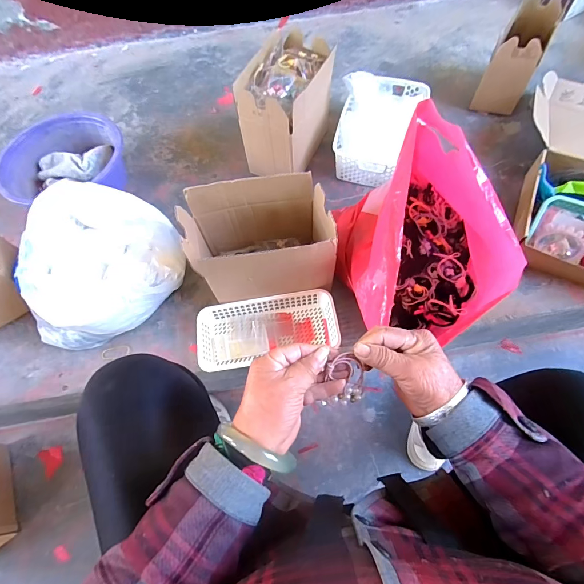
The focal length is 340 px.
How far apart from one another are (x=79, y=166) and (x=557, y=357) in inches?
49.20

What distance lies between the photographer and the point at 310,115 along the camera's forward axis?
0.752 meters

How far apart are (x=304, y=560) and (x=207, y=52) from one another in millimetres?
1363

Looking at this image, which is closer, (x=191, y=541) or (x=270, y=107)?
(x=191, y=541)

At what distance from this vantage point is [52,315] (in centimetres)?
60.1

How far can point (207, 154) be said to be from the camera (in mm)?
926

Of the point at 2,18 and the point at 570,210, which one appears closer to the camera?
the point at 570,210

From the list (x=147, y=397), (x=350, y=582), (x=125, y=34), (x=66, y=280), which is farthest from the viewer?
(x=125, y=34)

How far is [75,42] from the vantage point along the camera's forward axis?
1.159 m

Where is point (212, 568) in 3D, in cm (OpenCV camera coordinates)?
(-6.0, 20.7, 25.4)

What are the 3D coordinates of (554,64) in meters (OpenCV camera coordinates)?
(0.829, -0.719, 1.073)

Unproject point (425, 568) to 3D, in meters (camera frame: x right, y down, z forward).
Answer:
(0.085, 0.176, 0.216)

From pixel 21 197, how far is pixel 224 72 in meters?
0.698

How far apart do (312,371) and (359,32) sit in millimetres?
1254

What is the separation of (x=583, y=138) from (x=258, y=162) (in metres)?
0.863

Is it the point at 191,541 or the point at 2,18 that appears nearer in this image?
the point at 191,541

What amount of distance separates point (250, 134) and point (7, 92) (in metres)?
0.930

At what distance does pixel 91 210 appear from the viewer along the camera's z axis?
67.5 cm

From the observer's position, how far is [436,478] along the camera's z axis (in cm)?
41.2

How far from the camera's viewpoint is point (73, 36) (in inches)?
45.12

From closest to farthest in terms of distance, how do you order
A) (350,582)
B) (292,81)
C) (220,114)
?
(350,582) → (292,81) → (220,114)

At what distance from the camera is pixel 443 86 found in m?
1.026

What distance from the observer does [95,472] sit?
356 millimetres
